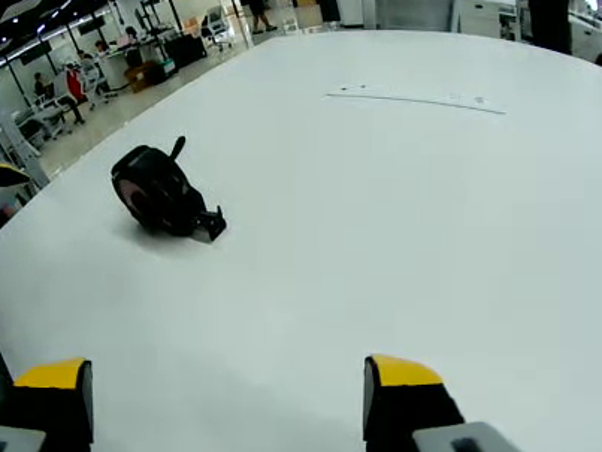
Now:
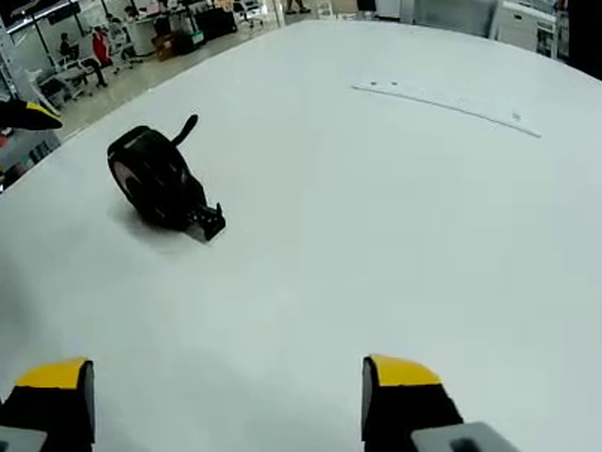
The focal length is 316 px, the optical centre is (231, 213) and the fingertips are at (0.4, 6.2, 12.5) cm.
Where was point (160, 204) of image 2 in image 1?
[165, 214]
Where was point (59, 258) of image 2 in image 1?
[66, 277]
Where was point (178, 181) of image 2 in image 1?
[180, 192]
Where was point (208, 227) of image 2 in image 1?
[211, 228]
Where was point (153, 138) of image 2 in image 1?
[153, 155]
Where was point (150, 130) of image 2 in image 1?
[149, 149]
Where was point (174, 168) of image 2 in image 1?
[176, 179]
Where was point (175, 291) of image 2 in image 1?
[179, 297]
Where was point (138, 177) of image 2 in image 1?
[144, 190]
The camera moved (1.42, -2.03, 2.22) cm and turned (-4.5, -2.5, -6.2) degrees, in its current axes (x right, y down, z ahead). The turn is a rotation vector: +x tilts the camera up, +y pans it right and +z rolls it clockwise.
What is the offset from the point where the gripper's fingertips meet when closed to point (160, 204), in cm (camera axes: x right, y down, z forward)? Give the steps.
In image 1: (165, 214)
Lens distortion: small
Corrected for the turn = (165, 214) rotated by (4.5, 2.5, 6.2) degrees = (181, 183)
Parallax in x = 181 - 160 = 21 px
Pixels from centre = 181 - 231 = -50 px
Depth = (focal length * move right - pixels from centre * move ahead) / parallax = (316 * 1.42 - (-50) * 2.22) / 21 = (448.72 - (-111)) / 21 = 559.72 / 21 = 26.7 cm
Right of the camera = (x - centre x) * depth / focal length = (160 - 231) * 26.7 / 316 = -6.0 cm
Down from the camera = (y - centre y) * depth / focal length = (204 - 213) * 26.7 / 316 = -0.8 cm
From the fingertips = (right, down, depth) - fingertips = (-6.0, -0.8, 26.7) - (0.4, 6.2, 12.5) = (-6.4, -7.0, 14.2) cm
Between the fingers? no
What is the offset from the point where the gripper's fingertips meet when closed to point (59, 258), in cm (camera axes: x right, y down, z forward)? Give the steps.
In image 1: (66, 277)
Lens distortion: too large to triangulate
Depth by eye ≈ 30.2 cm
Right of the camera ≈ -18.5 cm
Down from the camera ≈ 4.8 cm
From the fingertips = (right, down, depth) - fingertips = (-18.5, 4.8, 30.2) - (0.4, 6.2, 12.5) = (-18.9, -1.4, 17.7) cm
Between the fingers? no
